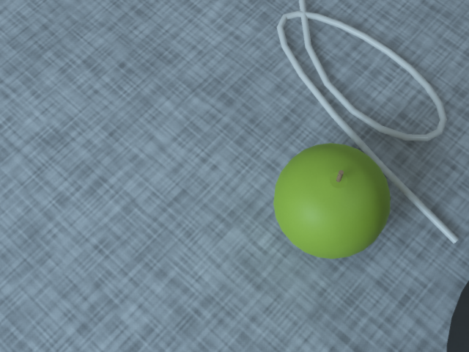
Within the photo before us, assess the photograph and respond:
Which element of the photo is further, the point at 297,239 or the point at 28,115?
the point at 28,115

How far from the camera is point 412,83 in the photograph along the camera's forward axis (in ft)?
1.419

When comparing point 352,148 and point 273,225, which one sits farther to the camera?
point 273,225

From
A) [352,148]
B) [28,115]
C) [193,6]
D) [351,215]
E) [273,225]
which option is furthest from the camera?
[193,6]

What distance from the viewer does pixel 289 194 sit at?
1.140 ft

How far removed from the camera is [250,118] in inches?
16.67

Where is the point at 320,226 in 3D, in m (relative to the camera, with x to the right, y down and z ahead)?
(0.045, 0.026, 0.339)

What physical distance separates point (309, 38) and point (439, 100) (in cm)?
9.6

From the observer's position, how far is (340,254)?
1.152 ft

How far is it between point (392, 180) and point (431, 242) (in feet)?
0.145

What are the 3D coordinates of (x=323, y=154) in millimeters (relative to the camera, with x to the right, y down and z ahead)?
(48, -12, 350)

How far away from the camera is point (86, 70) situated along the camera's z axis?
1.443 ft

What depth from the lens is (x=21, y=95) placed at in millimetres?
432

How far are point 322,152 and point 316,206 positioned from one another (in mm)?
32

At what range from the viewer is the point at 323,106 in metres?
0.424

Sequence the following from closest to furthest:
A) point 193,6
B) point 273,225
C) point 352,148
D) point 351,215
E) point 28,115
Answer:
point 351,215, point 352,148, point 273,225, point 28,115, point 193,6

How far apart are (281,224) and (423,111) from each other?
136 mm

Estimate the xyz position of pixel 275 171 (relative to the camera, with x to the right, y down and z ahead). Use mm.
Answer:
(26, -3, 408)

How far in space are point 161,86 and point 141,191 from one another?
0.077m

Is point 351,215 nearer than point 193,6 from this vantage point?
Yes

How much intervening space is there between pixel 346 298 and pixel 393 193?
2.89 inches

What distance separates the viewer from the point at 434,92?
0.425m

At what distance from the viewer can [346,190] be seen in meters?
0.338
